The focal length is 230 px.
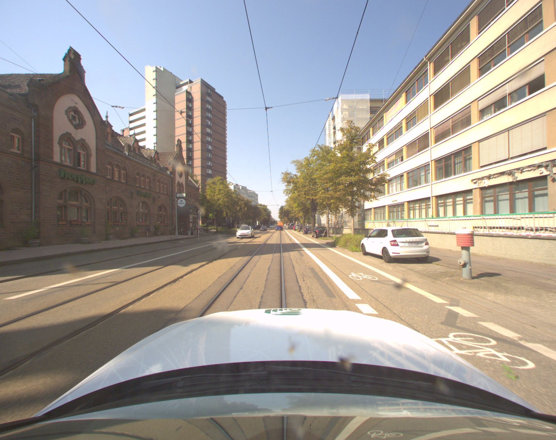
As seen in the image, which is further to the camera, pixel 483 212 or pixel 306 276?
pixel 483 212

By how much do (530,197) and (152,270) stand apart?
80.3ft

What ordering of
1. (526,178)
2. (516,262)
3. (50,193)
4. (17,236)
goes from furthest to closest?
(526,178) → (50,193) → (17,236) → (516,262)

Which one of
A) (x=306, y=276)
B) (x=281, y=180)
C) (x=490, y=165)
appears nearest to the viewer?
(x=306, y=276)

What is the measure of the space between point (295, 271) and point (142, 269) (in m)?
5.50

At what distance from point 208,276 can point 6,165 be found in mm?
14793

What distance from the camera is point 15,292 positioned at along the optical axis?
18.2ft

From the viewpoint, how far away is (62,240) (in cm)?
1520

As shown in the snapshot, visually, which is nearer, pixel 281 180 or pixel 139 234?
pixel 139 234

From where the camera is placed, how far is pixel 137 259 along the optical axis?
11.5 meters

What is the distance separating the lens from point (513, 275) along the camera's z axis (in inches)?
252

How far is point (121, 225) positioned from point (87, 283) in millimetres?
18152

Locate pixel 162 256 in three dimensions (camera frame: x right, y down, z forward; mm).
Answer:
(-6023, 1891, 11861)

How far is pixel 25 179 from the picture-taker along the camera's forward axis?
1356 cm

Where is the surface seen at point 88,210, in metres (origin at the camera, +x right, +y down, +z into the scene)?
(-14.72, -0.73, 17.80)

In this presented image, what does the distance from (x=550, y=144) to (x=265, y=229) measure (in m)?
53.4

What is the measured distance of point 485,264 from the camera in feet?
26.0

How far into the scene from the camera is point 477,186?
2055cm

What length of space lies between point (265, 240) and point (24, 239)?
16.6 m

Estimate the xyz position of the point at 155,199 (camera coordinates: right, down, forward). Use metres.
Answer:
(-14.75, -2.44, 27.54)

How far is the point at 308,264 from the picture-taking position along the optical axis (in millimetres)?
8803

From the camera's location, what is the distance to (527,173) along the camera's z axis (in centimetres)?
1635

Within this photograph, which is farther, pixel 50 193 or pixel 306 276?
pixel 50 193
